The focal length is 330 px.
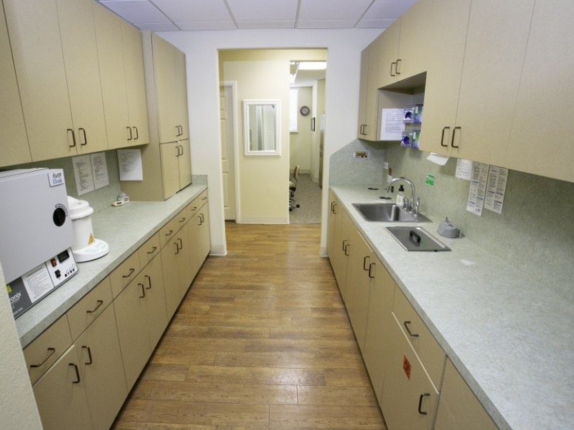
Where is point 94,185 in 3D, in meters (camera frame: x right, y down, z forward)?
(-1.54, -0.24, 2.53)

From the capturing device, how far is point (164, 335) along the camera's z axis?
2.54m

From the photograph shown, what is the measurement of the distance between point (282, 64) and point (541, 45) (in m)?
4.13

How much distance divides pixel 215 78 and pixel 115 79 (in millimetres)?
1452

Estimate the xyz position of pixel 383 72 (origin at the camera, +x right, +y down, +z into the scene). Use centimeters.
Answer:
(81, -121, 282)

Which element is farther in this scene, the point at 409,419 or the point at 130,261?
the point at 130,261

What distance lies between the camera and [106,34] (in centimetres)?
215

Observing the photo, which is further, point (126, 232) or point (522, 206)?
point (126, 232)

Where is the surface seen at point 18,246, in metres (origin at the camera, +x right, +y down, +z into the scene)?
(-0.97, 0.11, 1.13)

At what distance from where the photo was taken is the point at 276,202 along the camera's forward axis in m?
5.35

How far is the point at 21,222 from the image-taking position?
115cm

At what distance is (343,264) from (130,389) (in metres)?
1.89

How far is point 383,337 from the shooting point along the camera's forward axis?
1.78m

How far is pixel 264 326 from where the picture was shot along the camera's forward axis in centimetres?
270

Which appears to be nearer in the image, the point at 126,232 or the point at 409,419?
the point at 409,419

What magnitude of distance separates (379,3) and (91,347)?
3.18m

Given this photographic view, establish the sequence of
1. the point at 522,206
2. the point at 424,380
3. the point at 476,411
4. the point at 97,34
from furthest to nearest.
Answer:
1. the point at 97,34
2. the point at 522,206
3. the point at 424,380
4. the point at 476,411

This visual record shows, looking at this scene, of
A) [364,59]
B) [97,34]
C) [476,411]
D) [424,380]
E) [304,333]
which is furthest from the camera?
[364,59]

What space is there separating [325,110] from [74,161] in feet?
8.36

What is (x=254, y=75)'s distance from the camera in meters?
4.84

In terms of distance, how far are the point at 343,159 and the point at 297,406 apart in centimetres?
259

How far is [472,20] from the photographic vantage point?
1.49 metres

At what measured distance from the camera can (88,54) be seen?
194cm
